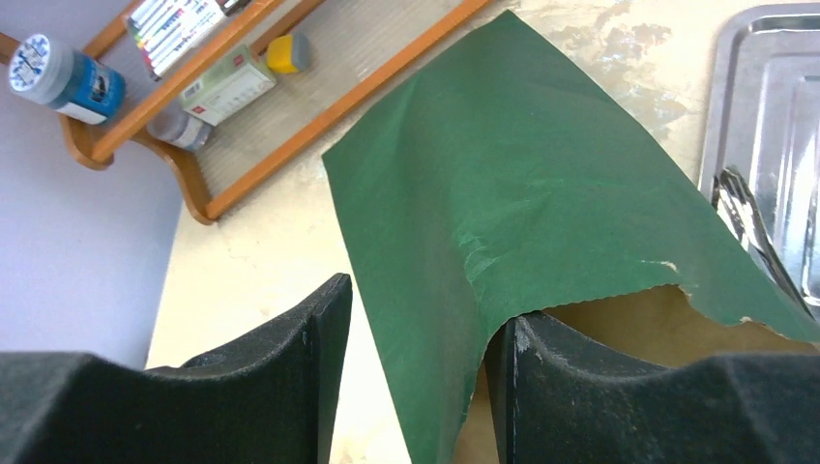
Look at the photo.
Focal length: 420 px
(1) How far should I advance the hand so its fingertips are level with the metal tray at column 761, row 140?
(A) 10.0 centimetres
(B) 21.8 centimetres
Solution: B
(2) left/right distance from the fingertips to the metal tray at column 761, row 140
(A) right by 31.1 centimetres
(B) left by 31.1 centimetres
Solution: A
